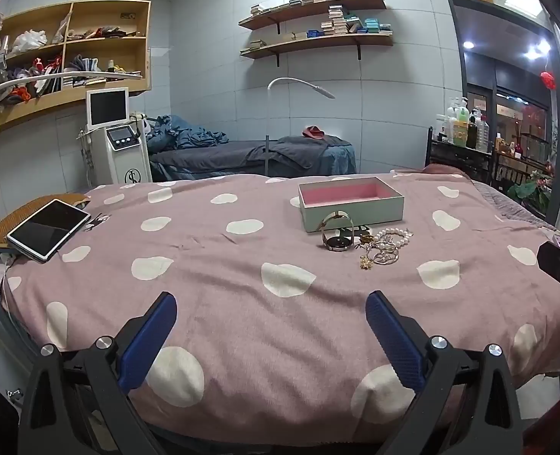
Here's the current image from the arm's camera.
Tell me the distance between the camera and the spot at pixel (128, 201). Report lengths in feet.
1.8 feet
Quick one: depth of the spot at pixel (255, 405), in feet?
0.5 feet
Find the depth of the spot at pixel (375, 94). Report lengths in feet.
4.3 feet
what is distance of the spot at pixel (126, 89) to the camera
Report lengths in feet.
3.9 feet
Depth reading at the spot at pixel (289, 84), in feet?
5.3 feet
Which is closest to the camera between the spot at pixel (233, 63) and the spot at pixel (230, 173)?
the spot at pixel (230, 173)
